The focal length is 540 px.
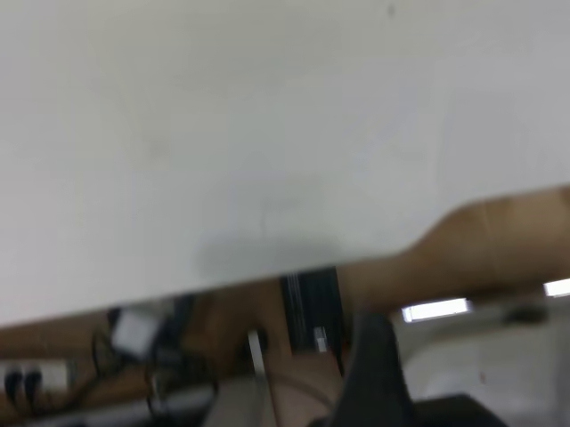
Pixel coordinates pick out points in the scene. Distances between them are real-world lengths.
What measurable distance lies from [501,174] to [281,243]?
0.517 ft

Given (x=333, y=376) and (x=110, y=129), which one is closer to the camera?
(x=110, y=129)

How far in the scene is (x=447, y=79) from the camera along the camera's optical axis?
375mm

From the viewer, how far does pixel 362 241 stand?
375 mm

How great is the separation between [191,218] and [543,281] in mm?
721

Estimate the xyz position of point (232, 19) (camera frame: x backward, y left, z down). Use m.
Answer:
(-0.374, 0.040, -0.137)

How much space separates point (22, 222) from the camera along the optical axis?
376 mm

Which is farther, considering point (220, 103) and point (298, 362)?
point (298, 362)

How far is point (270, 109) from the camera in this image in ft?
1.23

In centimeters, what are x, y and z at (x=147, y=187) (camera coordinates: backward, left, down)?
(-37.6, 9.9, -2.3)

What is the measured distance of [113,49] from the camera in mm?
375

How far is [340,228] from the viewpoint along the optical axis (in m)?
0.38

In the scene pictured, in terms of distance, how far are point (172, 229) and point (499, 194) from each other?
0.23m

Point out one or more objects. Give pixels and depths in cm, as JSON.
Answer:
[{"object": "white power strip", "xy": [54, 376], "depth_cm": 98.9}]

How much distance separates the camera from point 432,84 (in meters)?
0.38

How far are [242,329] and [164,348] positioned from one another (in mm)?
137

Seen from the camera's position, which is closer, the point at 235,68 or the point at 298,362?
the point at 235,68

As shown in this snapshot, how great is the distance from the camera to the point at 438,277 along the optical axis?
0.90m
